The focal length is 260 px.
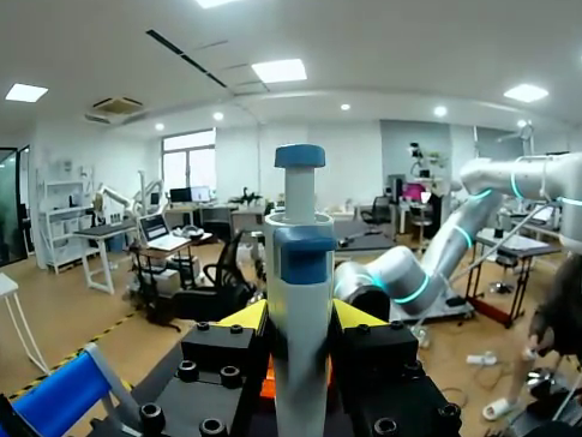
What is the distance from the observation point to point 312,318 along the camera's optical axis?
95 mm

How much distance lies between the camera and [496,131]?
4466 millimetres

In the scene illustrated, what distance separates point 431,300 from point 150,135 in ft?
20.718

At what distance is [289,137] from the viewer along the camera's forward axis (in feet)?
17.057

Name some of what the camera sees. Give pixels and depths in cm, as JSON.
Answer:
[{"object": "pipette", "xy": [300, 313], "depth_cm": 9.4}]

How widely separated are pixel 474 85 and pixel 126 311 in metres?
5.225

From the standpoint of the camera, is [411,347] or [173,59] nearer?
[411,347]

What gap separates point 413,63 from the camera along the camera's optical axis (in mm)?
2351

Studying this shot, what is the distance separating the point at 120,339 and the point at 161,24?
105.94 inches

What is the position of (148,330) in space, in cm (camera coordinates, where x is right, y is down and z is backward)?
(-127.9, 101.6, -186.9)

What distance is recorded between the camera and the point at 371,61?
8.129 ft

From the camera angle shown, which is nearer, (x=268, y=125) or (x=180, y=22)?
(x=180, y=22)

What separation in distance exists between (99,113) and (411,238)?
5.997 meters

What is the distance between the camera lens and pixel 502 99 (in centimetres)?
278.2

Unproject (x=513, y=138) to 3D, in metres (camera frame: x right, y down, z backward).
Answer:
(5.484, -1.908, -4.282)

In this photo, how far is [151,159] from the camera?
5623 mm

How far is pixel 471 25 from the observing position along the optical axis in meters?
1.314

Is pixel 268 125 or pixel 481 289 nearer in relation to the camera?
pixel 481 289
